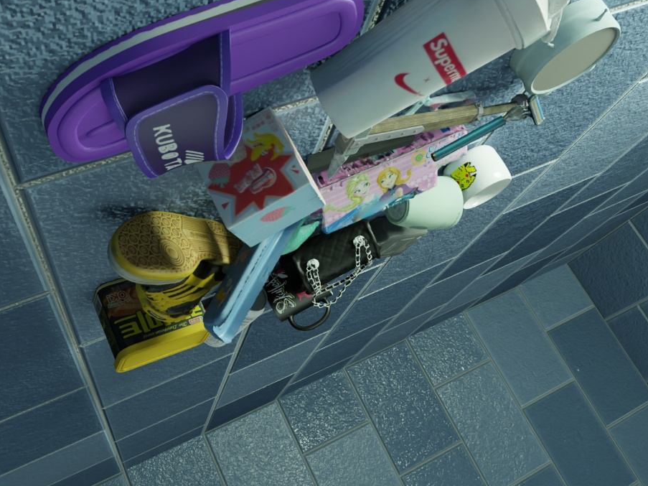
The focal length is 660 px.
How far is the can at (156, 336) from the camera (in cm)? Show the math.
Edges: (105, 336), (201, 305)
Physical size ~ 13.3 cm
Size in the image = sqrt((201 - 105)**2 + (336 - 305)**2) = 101 px
Depth = focal length * physical size / size in the image = 660 * 13.3 / 101 = 86.9 cm
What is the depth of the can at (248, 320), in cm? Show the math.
Edges: (208, 345), (266, 295)
Physical size ~ 12.9 cm
Size in the image = sqrt((266 - 208)**2 + (345 - 295)**2) = 77 px
Depth = focal length * physical size / size in the image = 660 * 12.9 / 77 = 110.6 cm
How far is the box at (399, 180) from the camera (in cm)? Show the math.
Edges: (325, 202), (466, 149)
Physical size ~ 19.9 cm
Size in the image = sqrt((466 - 325)**2 + (202 - 149)**2) = 151 px
Depth = focal length * physical size / size in the image = 660 * 19.9 / 151 = 87.0 cm
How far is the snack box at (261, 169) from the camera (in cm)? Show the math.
Edges: (246, 119), (301, 218)
Physical size ~ 11.4 cm
Size in the image = sqrt((301 - 246)**2 + (218 - 119)**2) = 113 px
Depth = focal length * physical size / size in the image = 660 * 11.4 / 113 = 66.6 cm
